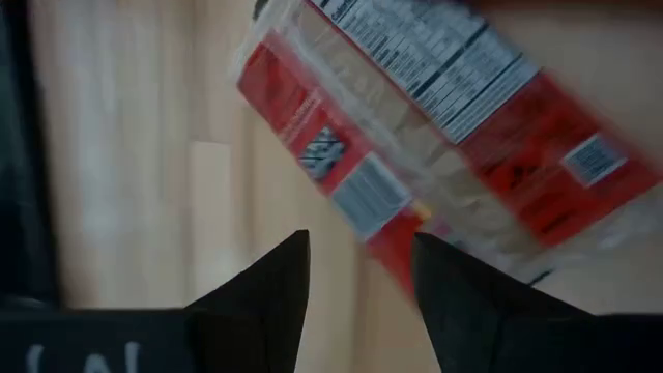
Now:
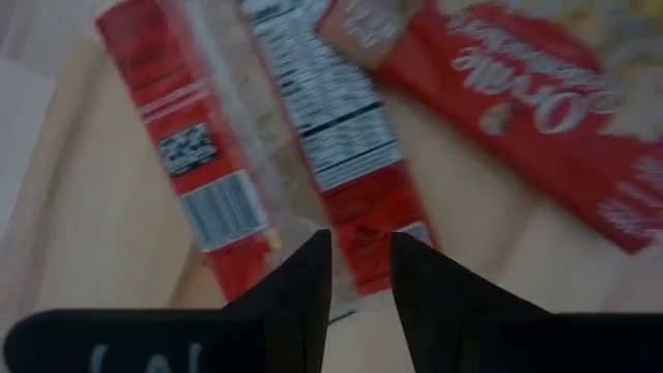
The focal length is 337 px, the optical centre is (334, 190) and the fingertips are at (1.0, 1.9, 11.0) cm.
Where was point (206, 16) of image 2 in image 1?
[302, 36]
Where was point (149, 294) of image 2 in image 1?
[338, 295]
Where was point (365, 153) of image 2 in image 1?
[489, 85]
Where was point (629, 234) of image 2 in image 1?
out of view
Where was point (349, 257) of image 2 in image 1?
[514, 205]
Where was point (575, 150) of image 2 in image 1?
out of view
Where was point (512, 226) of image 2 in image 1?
out of view
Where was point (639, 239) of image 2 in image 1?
out of view
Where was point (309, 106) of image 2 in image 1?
[411, 65]
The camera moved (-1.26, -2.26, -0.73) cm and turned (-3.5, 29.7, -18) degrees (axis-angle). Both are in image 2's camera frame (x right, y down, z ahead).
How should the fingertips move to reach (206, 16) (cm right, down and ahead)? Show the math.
Match in image 1: (302, 36)
Lens distortion: small
Without the rotation = (302, 36) rotated by (3.5, -29.7, 18) degrees = (166, -52)
Disparity in y = -52 - 16 = -68 px
Pixels from centre = -52 - 190 = -242 px
Depth = (focal length * move down - pixels from centre * move ahead) / disparity = (337 * (-2.26) - (-242) * (-0.73)) / (-68) = (-761.62 - 176.66) / (-68) = -938.28 / (-68) = 13.8 cm
Right of the camera = (x - centre x) * depth / focal length = (206 - 334) * 13.8 / 337 = -5.2 cm
Down from the camera = (y - centre y) * depth / focal length = (16 - 190) * 13.8 / 337 = -7.1 cm
Offset = (right, down, depth) - fingertips = (-5.2, -7.1, 13.8) - (1.0, 1.9, 11.0) = (-6.2, -9.0, 2.8) cm
Between the fingers? no
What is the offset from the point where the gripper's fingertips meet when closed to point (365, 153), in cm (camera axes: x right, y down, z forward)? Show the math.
Match in image 1: (489, 85)
Lens distortion: small
Without the rotation = (489, 85) rotated by (3.5, -29.7, 18) degrees = (333, 97)
Disparity in y = 97 - 153 = -56 px
Pixels from centre = 97 - 190 = -93 px
Depth = (focal length * move down - pixels from centre * move ahead) / disparity = (337 * (-2.26) - (-93) * (-0.73)) / (-56) = (-761.62 - 67.89) / (-56) = -829.51 / (-56) = 14.8 cm
Right of the camera = (x - centre x) * depth / focal length = (365 - 334) * 14.8 / 337 = 1.4 cm
Down from the camera = (y - centre y) * depth / focal length = (153 - 190) * 14.8 / 337 = -1.6 cm
Offset = (right, down, depth) - fingertips = (1.4, -1.6, 14.8) - (1.0, 1.9, 11.0) = (0.4, -3.5, 3.8) cm
Between the fingers? no
